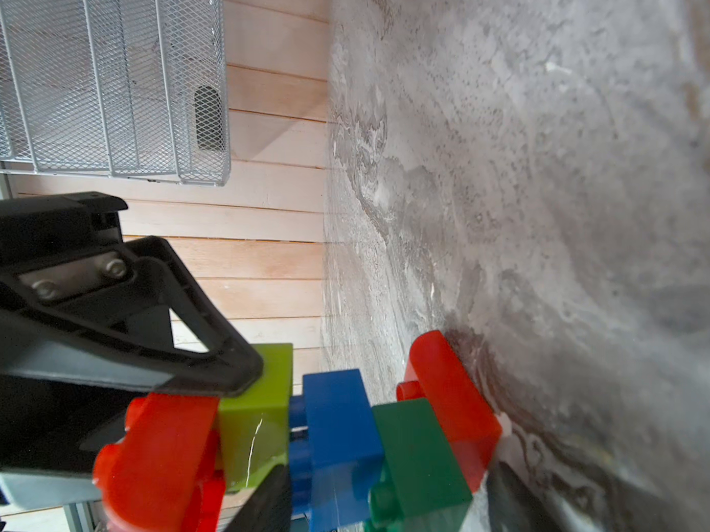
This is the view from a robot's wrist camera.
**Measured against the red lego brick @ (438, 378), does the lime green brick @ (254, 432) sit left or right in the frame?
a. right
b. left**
b.

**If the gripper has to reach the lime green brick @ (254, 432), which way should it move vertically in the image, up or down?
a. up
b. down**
a.

